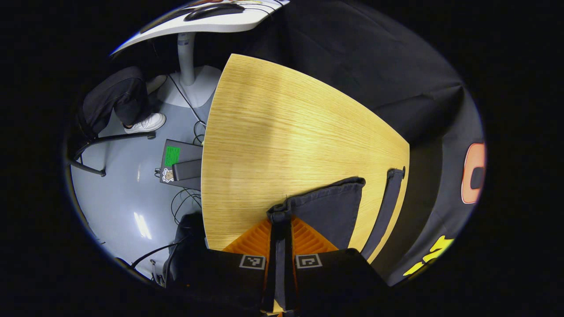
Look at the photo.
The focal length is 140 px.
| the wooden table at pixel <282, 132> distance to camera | 15cm |
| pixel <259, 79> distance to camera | 13cm |
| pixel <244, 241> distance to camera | 9cm |
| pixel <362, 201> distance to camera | 23cm |
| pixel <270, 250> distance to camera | 8cm |
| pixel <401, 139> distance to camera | 37cm |
